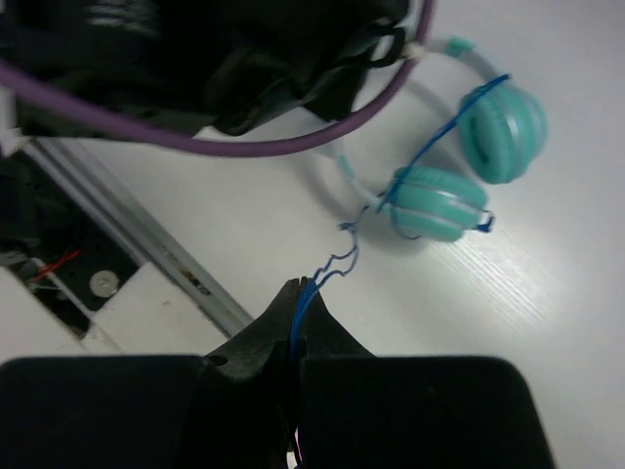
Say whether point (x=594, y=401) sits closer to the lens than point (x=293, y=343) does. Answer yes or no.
no
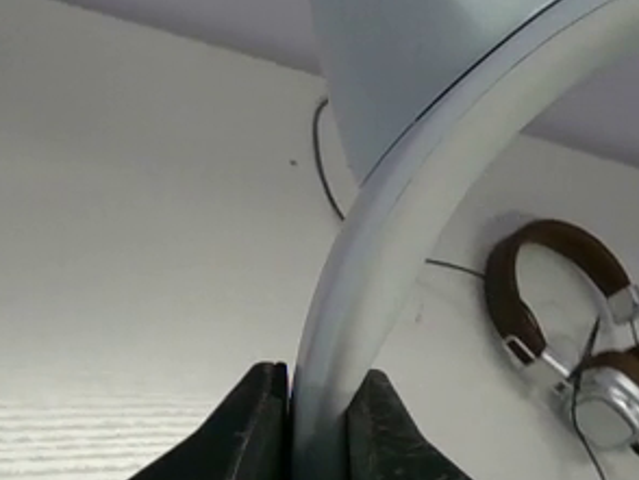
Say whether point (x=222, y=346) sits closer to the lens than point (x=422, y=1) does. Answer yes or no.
no
